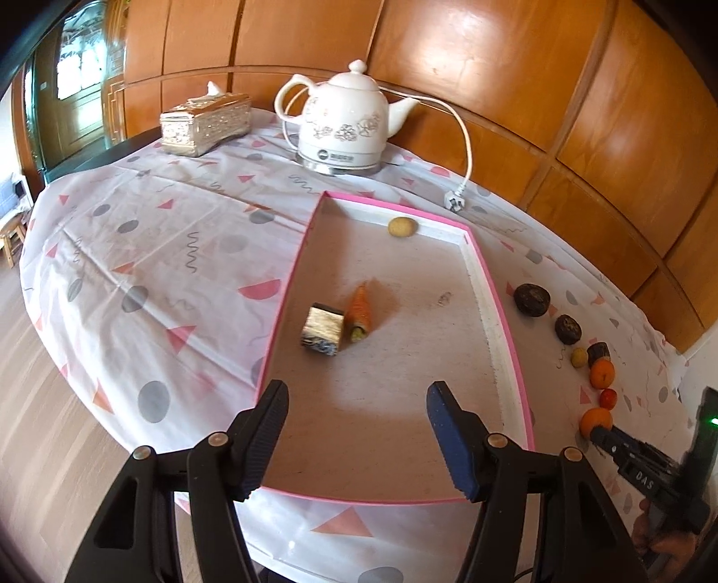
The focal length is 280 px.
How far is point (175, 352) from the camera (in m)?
0.173
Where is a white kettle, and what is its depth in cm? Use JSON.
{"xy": [348, 120], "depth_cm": 33.4}
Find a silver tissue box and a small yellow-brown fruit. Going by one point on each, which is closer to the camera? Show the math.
Silver tissue box: pixel (198, 124), depth ≈ 34.7 cm
Small yellow-brown fruit: pixel (402, 225), depth ≈ 29.9 cm
Compare the depths: 29.9 < 34.7
Closer: small yellow-brown fruit
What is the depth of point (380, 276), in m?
0.265
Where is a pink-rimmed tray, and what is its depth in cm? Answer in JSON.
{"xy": [357, 440], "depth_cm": 16.6}
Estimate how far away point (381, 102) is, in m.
0.336
